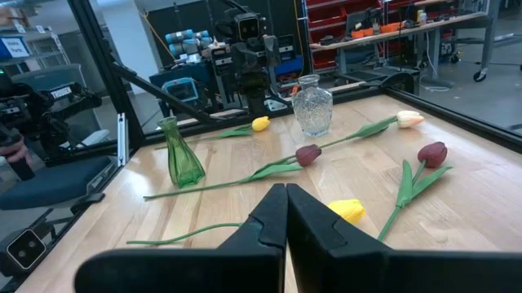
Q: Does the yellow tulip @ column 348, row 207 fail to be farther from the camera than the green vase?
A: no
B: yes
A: B
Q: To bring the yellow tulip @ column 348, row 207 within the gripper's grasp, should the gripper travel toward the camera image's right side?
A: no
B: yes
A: B
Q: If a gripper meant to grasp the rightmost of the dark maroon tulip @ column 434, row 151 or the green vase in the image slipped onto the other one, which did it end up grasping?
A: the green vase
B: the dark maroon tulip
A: A
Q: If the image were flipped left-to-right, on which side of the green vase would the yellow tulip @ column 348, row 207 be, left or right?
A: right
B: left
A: B
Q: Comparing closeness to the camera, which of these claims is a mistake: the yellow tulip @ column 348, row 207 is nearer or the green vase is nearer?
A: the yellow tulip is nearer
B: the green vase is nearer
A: B
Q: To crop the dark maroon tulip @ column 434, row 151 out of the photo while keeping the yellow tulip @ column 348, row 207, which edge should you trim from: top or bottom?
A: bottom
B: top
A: B
